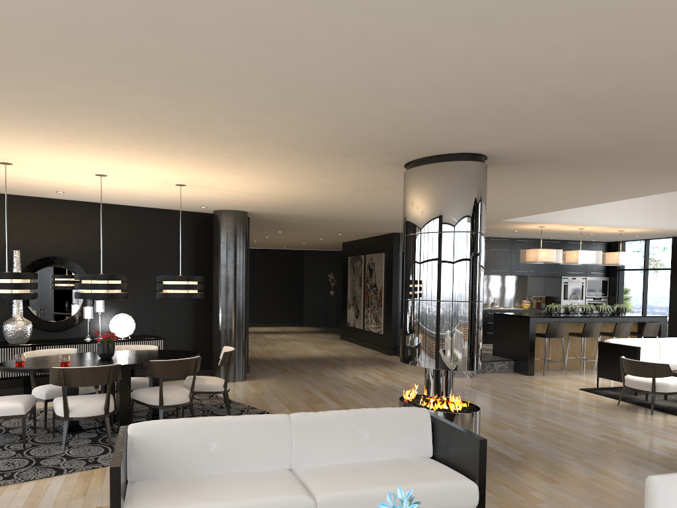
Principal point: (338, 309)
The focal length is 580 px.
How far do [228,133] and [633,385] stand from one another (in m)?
6.25

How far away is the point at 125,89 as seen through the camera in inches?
134

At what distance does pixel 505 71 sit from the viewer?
3010mm

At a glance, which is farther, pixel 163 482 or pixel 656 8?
pixel 163 482

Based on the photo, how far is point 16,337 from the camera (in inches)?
295

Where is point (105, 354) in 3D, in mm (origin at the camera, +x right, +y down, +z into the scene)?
(-2501, 475, 6264)

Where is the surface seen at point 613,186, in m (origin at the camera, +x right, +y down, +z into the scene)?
(3.03, -1.36, 6.43)

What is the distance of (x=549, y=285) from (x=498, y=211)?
21.6 ft

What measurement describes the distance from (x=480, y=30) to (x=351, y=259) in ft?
42.9

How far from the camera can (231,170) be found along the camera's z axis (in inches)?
230

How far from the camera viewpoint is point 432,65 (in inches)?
116

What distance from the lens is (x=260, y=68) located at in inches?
119

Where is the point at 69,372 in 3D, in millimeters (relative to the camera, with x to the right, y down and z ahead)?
(-2503, 577, 5422)

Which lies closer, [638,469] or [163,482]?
[163,482]

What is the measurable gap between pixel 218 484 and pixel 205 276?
680 centimetres

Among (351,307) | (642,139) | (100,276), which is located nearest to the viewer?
(642,139)

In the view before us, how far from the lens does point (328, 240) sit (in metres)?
15.8

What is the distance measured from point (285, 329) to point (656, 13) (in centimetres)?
1745

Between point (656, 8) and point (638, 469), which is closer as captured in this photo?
point (656, 8)

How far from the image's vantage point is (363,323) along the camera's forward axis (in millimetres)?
14748

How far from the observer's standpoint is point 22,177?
21.3 ft

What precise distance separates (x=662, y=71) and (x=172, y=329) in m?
7.86

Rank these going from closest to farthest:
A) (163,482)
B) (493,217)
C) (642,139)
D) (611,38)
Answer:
(611,38)
(163,482)
(642,139)
(493,217)
